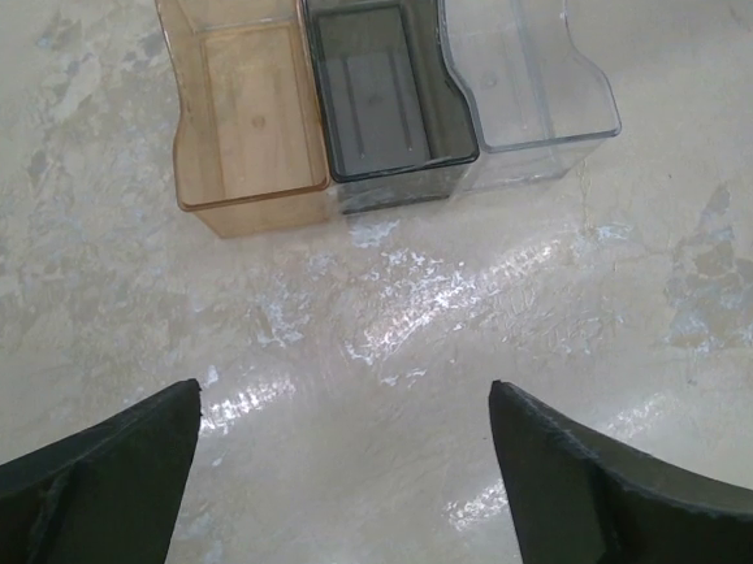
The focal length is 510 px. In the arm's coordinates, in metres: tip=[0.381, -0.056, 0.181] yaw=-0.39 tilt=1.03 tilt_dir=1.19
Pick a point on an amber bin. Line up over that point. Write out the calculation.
Amber bin: at (251, 163)
Going straight down, the gripper lands at: (356, 397)
Offset right in the picture ≈ -0.070 m
Offset up in the picture ≈ 0.152 m
Picture right, in the arm's axes = (cos(yaw), sin(yaw)) = (cos(-0.39), sin(-0.39)) = (0.925, -0.380)
Picture up, in the arm's axes = (-sin(yaw), cos(yaw)) = (0.380, 0.925)
Move = offset right · picture right + offset up · picture up = -0.070 · (0.925, -0.380) + 0.152 · (0.380, 0.925) = (-0.007, 0.167) m
Goal = tip + move = (0.381, -0.056) + (-0.007, 0.167) = (0.374, 0.111) m
Length of the move = √((-0.007)² + 0.167²) = 0.167 m
Lined up already (within 0.02 m)? 0.167 ≥ 0.02, so no
